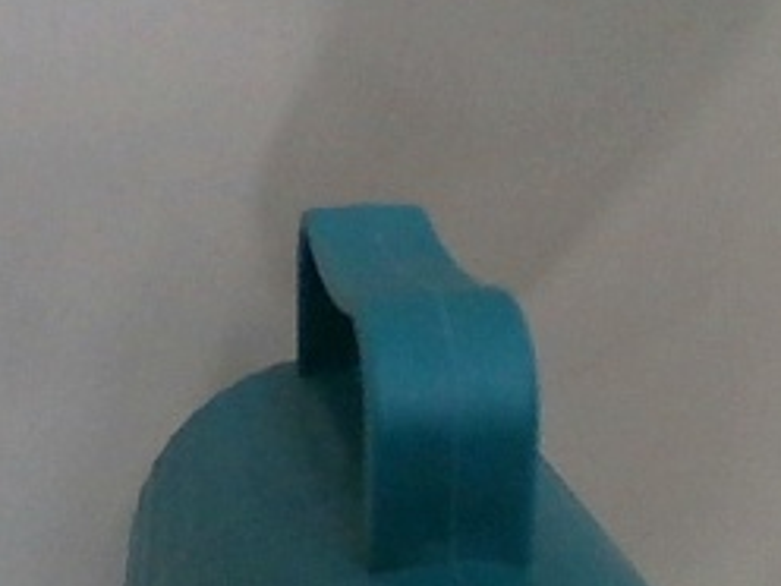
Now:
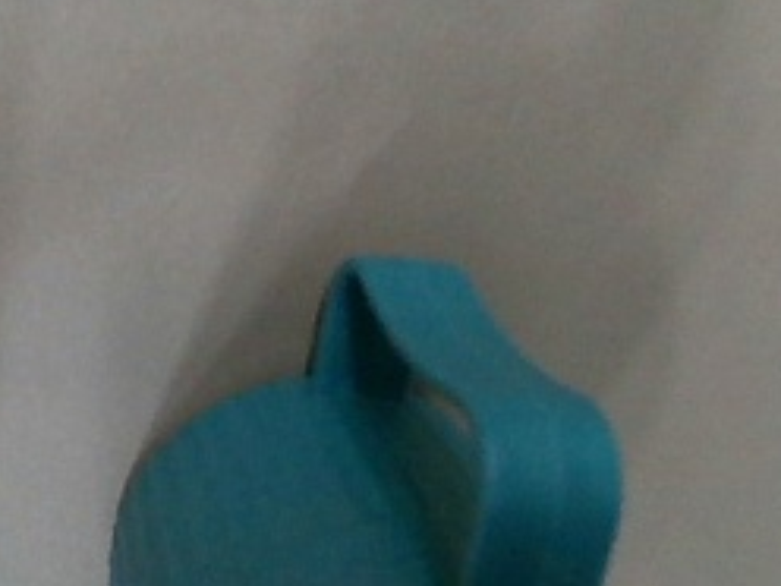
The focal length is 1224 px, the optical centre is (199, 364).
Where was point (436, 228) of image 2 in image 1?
[234, 361]
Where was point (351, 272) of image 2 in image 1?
moved
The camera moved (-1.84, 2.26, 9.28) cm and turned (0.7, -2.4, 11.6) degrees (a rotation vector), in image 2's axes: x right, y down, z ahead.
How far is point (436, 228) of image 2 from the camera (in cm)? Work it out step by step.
Same point in image 1: (234, 361)
Lens distortion: small
Without the rotation = (234, 361) rotated by (-0.7, 2.4, -11.6) degrees = (285, 364)
Disparity in x = 285 - 436 = -151 px
Pixels from centre = 285 - 199 = 86 px
Depth = (focal length × move right - pixels from centre × move ahead) / disparity = (1224 × (-1.84) - 86 × 9.28) / (-151) = (-2252.16 - 798.08) / (-151) = -3050.24 / (-151) = 20.2 cm
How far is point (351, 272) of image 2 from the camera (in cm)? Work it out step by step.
Same point in image 1: it moved, so can't triangulate
Depth ≈ 19.2 cm
